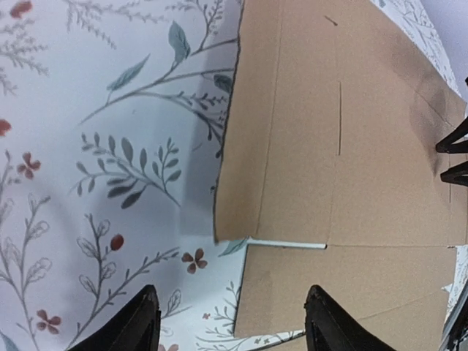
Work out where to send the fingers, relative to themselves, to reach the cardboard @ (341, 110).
right: 3.1 in, up: 2.3 in and forward: 4.2 in

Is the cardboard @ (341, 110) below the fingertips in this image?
no

